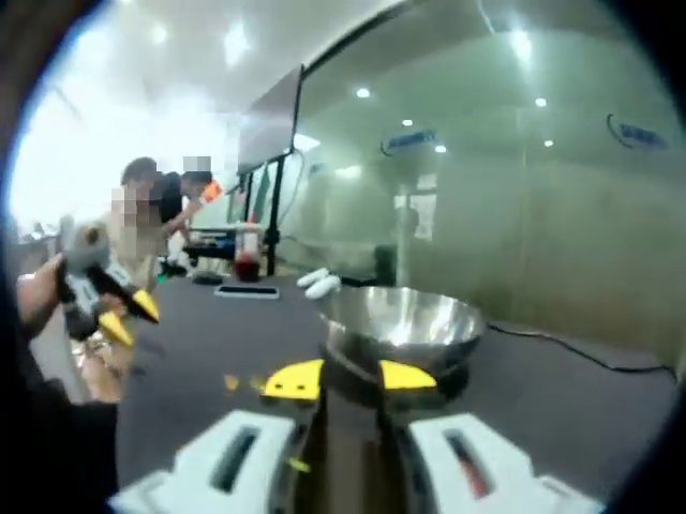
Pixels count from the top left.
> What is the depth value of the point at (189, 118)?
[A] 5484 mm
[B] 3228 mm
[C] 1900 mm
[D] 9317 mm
C
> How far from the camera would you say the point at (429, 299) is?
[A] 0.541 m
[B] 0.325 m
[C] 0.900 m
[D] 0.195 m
B
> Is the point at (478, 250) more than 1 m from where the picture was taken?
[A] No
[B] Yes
A
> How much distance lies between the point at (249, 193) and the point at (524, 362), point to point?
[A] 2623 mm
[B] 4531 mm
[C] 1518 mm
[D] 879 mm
C
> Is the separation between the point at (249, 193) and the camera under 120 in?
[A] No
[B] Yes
B
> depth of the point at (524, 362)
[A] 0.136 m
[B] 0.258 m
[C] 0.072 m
B
